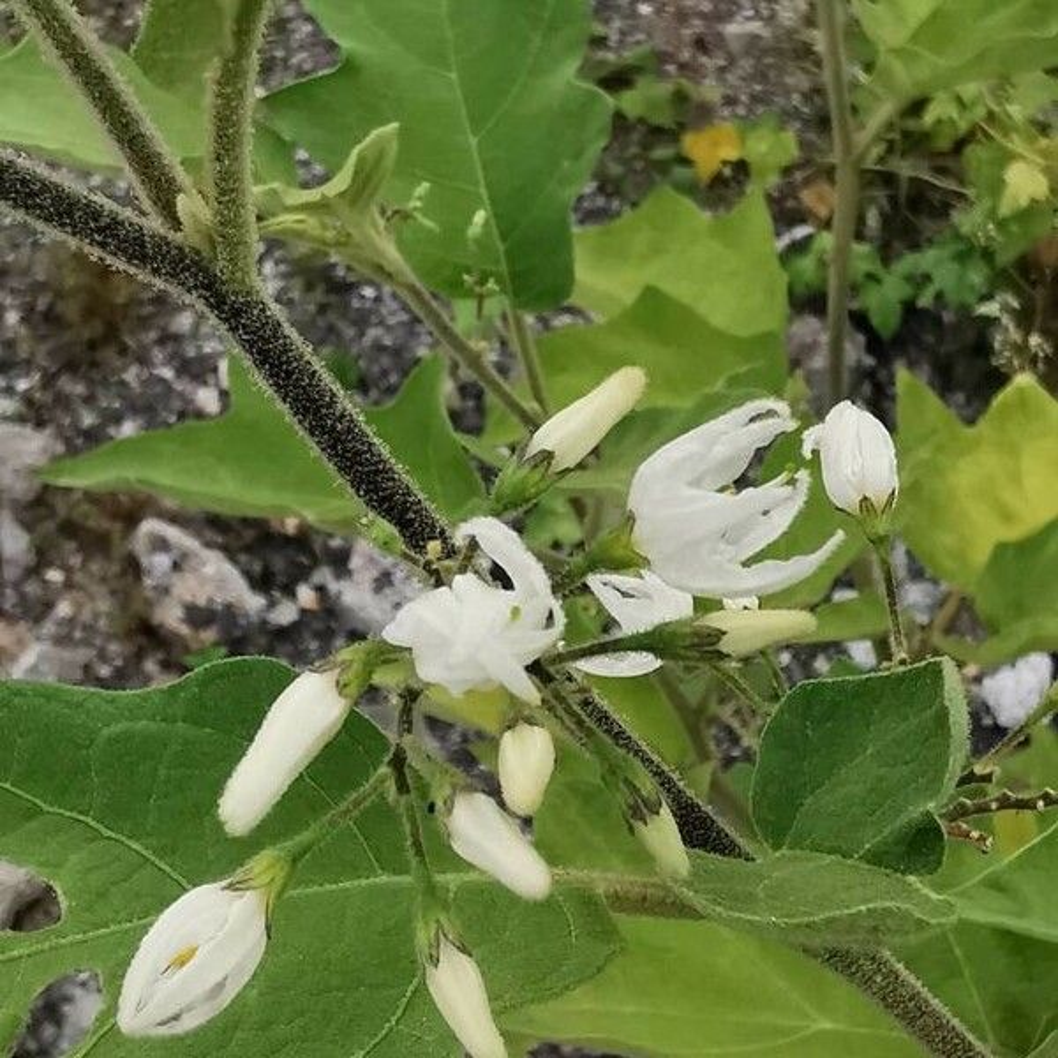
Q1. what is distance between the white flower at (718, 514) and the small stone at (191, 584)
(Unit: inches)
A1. 10 inches

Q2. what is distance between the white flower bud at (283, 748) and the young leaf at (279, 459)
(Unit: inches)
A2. 4 inches

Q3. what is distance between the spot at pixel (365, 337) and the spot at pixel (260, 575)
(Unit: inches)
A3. 2 inches

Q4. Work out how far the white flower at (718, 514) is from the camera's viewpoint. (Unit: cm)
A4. 19 centimeters

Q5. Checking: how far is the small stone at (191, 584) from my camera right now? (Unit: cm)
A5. 43 centimeters

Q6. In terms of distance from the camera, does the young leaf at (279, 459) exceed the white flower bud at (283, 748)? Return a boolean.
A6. true

